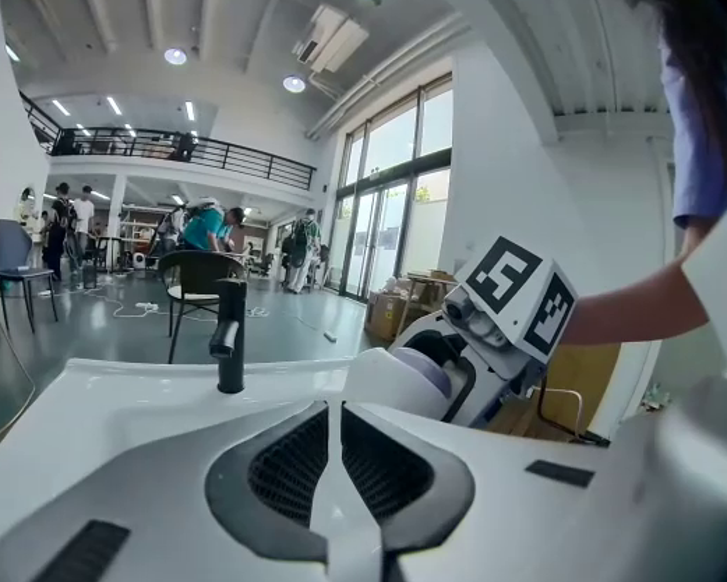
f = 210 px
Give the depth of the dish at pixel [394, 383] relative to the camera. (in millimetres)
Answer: 148 mm
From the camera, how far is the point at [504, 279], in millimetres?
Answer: 152 mm
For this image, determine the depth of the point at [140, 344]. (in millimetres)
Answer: 928 mm
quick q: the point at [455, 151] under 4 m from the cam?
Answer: yes
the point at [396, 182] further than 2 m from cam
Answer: yes
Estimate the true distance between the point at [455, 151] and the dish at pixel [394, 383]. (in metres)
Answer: 3.238 m
